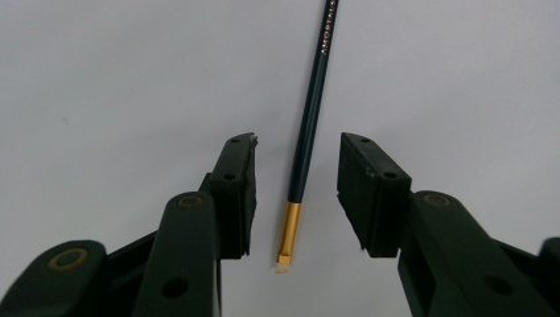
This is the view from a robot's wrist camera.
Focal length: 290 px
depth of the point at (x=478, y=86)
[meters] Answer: 0.146 m.
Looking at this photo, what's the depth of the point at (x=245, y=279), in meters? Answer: 0.158 m.
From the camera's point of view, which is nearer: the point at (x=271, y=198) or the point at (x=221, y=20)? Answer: The point at (x=221, y=20).
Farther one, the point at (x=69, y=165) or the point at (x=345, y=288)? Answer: The point at (x=345, y=288).
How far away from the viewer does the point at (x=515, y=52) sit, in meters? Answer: 0.144 m.
